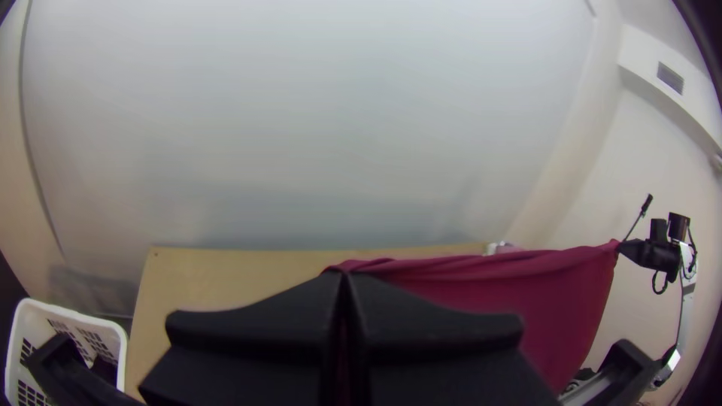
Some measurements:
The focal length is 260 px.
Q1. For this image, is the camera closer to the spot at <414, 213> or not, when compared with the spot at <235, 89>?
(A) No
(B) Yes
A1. A

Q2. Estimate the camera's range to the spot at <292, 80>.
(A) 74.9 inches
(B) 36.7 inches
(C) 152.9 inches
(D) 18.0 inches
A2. D

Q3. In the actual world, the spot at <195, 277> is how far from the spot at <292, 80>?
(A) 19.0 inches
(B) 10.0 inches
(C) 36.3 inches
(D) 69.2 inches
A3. A

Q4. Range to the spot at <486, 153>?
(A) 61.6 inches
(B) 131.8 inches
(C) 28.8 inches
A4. C

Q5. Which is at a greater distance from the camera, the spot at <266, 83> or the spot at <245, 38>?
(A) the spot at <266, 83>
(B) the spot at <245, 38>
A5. A

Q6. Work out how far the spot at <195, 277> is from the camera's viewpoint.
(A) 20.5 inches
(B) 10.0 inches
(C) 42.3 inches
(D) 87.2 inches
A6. A

